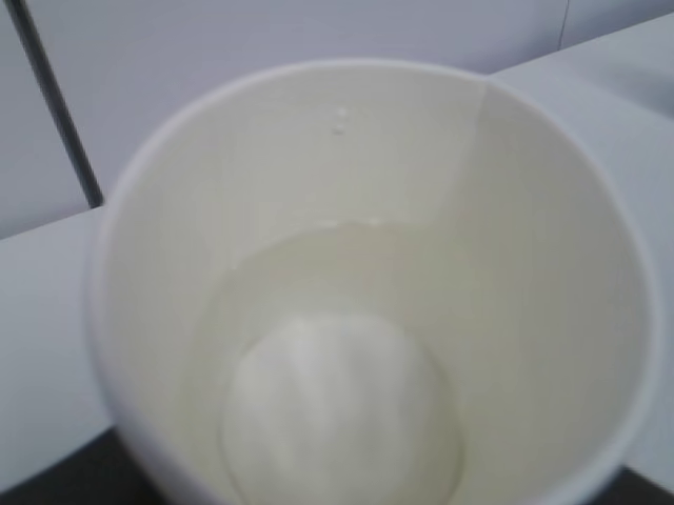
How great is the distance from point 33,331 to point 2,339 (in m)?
0.012

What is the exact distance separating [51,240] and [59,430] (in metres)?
0.117

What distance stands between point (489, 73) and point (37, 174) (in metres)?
0.339

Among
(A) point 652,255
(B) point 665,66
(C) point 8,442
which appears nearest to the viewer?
(C) point 8,442

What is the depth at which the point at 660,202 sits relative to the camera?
0.900ft

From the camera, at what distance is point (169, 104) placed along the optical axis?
285 millimetres

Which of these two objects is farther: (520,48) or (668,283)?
(520,48)

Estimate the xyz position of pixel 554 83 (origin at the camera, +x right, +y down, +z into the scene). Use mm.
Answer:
(164, -115, 394)

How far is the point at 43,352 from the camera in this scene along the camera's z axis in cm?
21.2

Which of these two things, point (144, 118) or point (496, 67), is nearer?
point (144, 118)

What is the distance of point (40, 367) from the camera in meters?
0.206

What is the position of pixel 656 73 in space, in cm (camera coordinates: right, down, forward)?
(24.6, -12.5, 40.2)

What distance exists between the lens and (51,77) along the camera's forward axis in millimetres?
246

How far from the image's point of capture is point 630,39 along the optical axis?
46.0 cm

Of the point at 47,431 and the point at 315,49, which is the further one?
the point at 315,49

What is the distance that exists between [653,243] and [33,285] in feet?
0.961

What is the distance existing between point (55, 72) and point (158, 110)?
0.052 metres

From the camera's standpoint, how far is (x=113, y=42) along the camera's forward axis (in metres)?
0.253

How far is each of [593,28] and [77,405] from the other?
500 millimetres

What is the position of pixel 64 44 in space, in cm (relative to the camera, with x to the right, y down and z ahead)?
(-12.6, -8.8, 24.2)

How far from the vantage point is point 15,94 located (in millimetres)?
243

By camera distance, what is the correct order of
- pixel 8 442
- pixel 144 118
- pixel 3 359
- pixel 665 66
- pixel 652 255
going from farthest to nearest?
1. pixel 665 66
2. pixel 144 118
3. pixel 652 255
4. pixel 3 359
5. pixel 8 442

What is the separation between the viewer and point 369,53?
34.6cm
